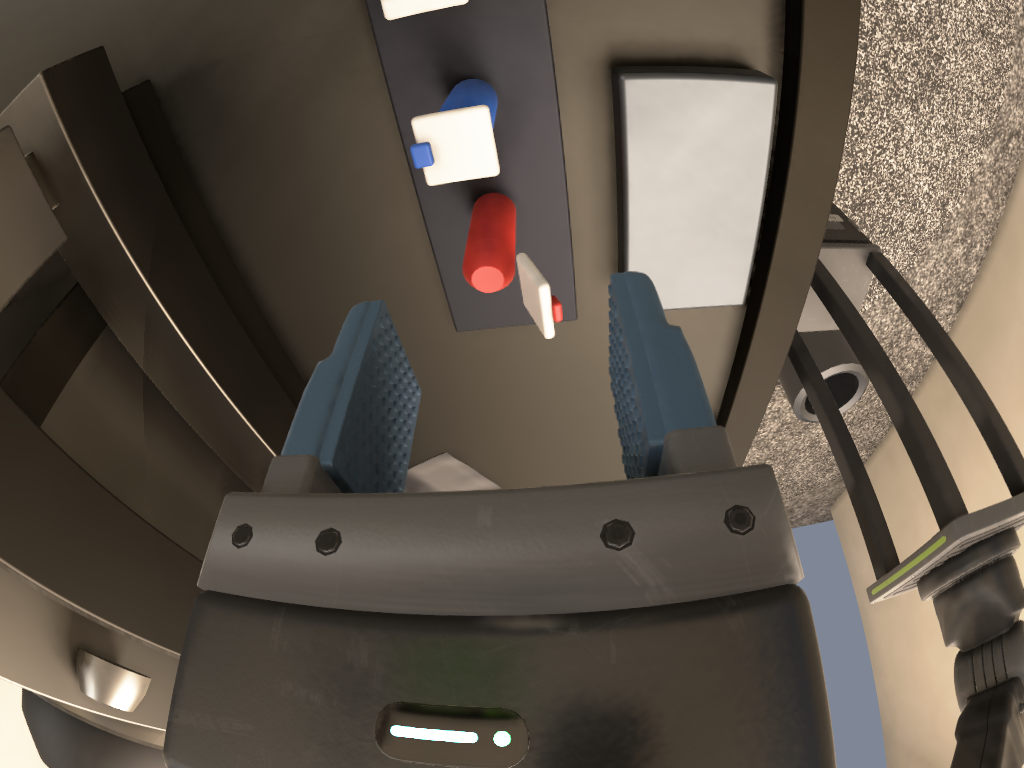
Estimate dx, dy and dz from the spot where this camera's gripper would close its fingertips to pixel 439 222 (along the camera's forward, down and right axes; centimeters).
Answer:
(14.5, -8.7, -4.3)

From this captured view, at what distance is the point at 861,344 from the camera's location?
1.447 ft

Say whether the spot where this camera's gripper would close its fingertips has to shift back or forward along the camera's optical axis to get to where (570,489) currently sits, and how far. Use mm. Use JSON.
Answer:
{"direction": "back", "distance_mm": 64}

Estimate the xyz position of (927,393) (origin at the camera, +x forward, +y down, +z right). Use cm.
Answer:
(138.1, 3.9, 168.7)

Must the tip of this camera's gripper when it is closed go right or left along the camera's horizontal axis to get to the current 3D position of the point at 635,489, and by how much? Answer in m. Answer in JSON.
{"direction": "right", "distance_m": 0.020}

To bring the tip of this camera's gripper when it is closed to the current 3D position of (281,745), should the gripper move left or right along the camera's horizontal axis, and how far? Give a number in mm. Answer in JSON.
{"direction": "left", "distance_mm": 28}

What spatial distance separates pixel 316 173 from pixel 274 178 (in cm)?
3.1

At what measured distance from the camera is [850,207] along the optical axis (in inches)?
37.18

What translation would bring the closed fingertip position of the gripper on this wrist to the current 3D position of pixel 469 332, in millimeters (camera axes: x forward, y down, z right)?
(226, -27, -30)

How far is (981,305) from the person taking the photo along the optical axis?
1023 millimetres

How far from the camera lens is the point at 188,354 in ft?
0.77

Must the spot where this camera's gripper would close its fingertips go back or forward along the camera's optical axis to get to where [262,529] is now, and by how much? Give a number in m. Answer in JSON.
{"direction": "back", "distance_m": 0.062}

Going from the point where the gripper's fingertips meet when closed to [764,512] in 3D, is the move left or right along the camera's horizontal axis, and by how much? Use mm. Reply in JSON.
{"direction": "right", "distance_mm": 38}

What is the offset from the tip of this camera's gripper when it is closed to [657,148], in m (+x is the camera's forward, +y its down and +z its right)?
(0.090, -0.113, 0.080)

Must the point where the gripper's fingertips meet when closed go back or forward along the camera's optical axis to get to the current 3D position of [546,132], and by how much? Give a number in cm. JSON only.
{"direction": "forward", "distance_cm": 10.2}

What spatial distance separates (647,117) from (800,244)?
142 millimetres

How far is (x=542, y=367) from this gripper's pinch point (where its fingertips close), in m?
0.26

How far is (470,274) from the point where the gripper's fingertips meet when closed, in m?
0.10

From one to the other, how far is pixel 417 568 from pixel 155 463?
324 millimetres

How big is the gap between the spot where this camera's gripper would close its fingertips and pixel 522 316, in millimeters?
204
